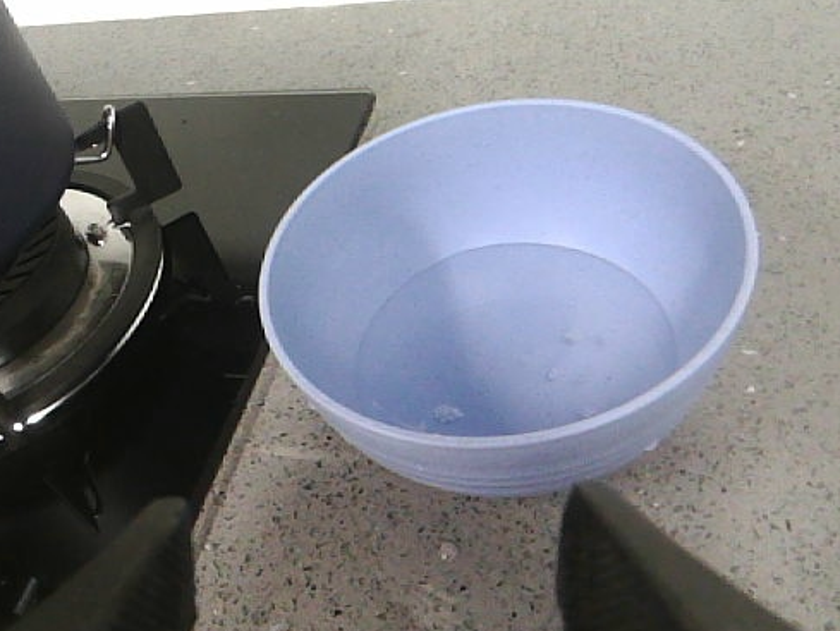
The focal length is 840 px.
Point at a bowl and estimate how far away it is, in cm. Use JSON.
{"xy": [504, 296], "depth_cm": 32.3}
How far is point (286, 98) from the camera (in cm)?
46.9
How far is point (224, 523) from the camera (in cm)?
29.7
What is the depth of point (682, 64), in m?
0.420
